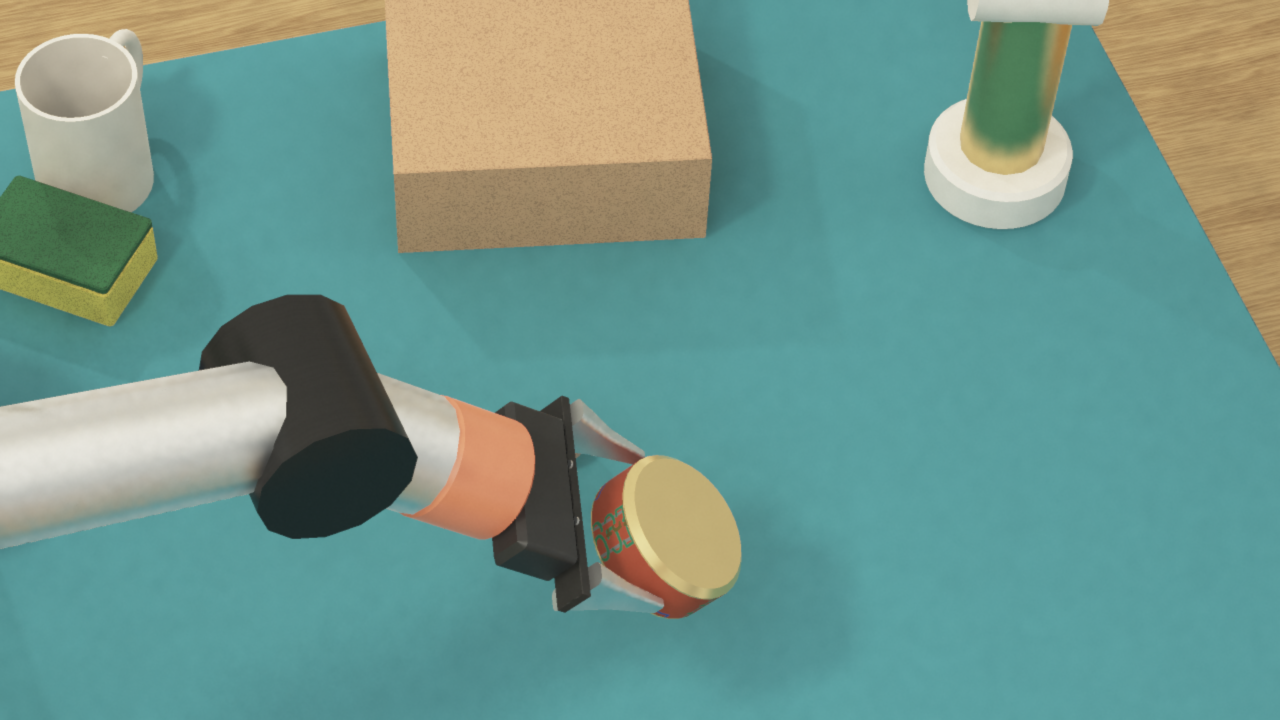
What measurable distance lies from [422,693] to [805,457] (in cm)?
28.4

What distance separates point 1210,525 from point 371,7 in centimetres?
146.0

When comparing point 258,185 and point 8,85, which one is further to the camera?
point 8,85

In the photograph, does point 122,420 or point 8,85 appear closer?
point 122,420

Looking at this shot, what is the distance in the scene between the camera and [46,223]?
1.695 metres

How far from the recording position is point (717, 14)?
1.884 metres

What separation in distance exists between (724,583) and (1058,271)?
0.423m

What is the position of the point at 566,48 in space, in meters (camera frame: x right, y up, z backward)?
(-0.048, 0.202, -1.750)

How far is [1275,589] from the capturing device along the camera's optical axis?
5.267ft

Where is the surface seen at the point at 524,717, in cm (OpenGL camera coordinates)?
(-6.6, -20.3, -153.4)

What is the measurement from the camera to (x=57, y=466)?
118.4 centimetres

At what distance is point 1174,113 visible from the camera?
280.6 cm

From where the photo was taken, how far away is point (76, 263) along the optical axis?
1.676 metres

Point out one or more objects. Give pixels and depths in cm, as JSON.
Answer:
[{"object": "can", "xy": [667, 534], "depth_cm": 142.8}, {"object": "sponge", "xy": [72, 250], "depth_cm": 168.3}]

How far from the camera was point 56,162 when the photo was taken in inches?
67.06

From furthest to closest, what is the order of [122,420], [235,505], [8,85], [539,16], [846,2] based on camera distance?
[8,85]
[846,2]
[539,16]
[235,505]
[122,420]

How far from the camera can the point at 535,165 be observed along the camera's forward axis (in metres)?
1.687

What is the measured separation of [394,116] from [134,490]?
54.3 centimetres
